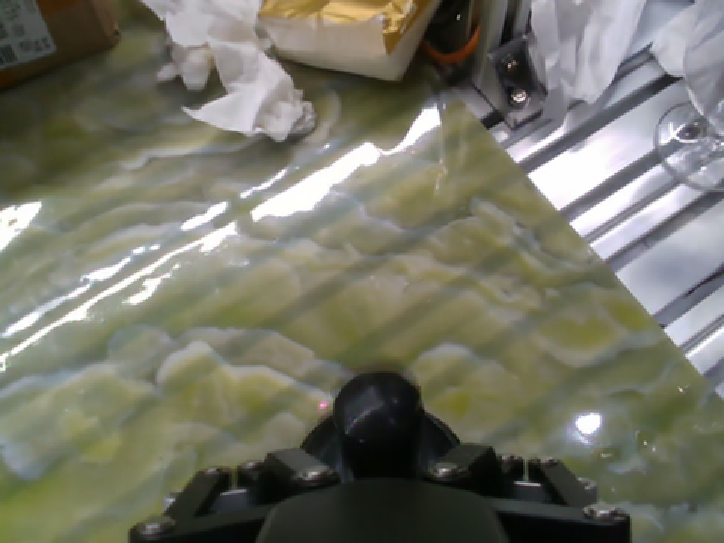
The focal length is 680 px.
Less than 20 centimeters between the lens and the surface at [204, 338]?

No.

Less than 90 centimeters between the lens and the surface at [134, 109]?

Yes.

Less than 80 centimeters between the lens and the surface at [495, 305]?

Yes.

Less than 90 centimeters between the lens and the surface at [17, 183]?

Yes.

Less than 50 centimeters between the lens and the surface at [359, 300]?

Yes.

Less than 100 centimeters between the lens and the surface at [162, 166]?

Yes.

